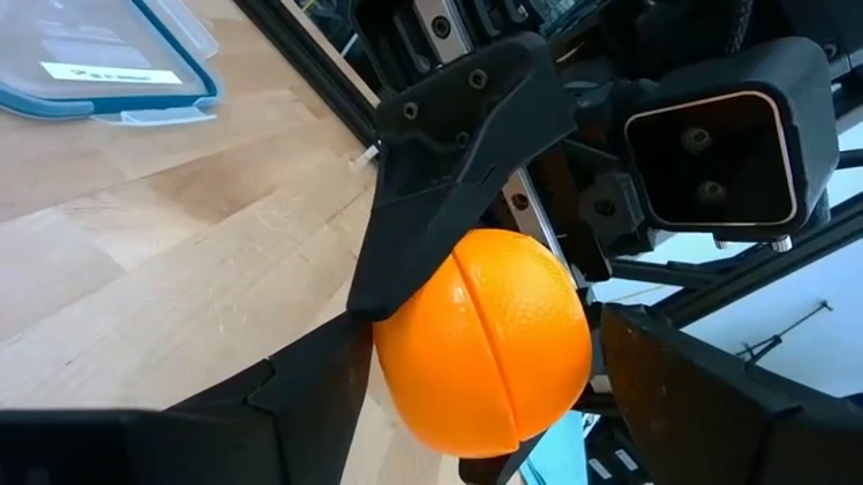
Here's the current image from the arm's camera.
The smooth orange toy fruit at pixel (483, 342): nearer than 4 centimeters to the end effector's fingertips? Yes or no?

Yes

